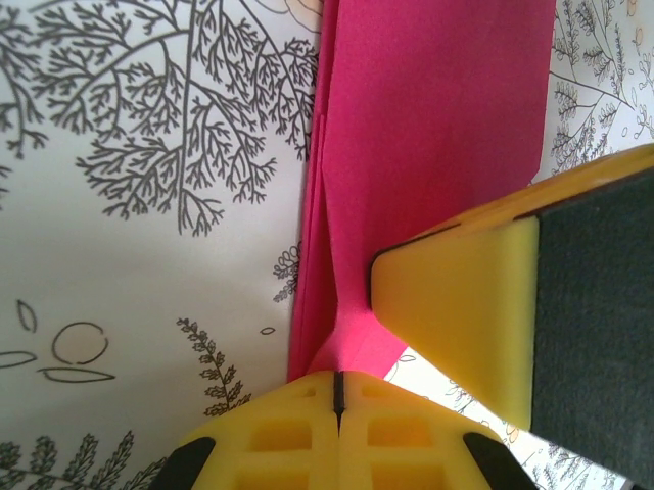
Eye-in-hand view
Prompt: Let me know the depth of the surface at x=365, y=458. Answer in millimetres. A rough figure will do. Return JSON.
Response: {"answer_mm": 56}

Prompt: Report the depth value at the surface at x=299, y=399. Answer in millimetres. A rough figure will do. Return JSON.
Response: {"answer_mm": 76}

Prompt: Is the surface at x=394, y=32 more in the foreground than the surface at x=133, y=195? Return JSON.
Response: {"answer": false}

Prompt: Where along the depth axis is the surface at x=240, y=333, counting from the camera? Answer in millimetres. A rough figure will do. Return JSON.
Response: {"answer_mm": 79}

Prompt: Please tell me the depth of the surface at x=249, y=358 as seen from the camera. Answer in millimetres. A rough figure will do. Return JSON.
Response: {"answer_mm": 82}

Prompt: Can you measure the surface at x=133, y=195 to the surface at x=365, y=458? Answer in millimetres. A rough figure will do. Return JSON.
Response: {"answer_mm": 54}

